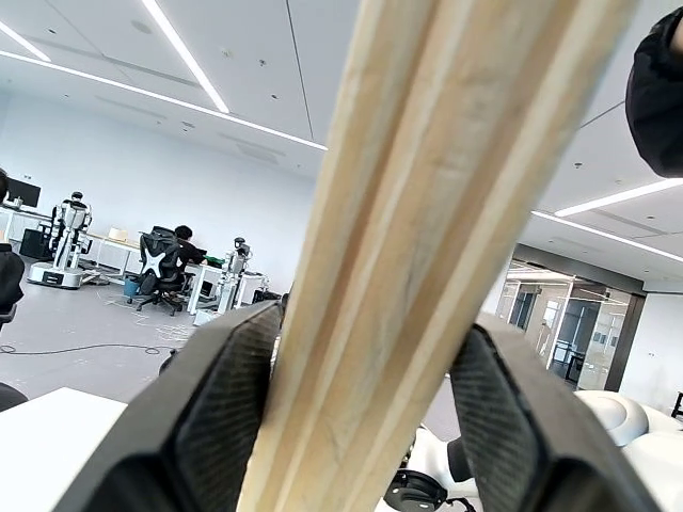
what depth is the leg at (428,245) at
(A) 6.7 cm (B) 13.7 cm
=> A
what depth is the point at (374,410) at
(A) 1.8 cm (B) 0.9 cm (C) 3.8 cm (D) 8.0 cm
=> D
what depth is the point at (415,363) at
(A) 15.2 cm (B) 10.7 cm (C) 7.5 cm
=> C
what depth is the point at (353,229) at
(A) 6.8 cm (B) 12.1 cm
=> A
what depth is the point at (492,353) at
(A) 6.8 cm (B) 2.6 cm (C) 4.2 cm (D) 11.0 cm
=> A
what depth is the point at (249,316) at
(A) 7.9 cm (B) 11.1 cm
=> A
